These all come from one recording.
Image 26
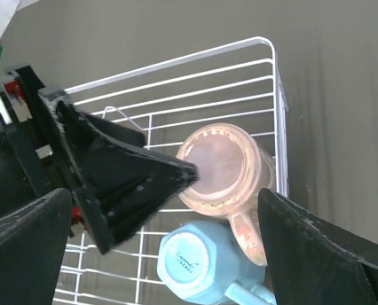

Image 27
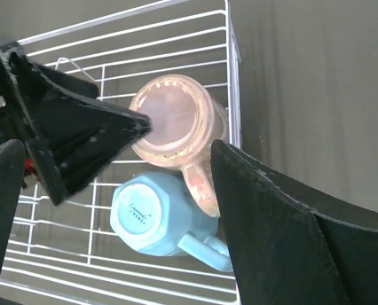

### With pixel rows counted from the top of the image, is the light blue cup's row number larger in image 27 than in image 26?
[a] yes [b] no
b

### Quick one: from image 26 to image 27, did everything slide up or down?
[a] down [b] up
b

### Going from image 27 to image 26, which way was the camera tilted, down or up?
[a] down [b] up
b

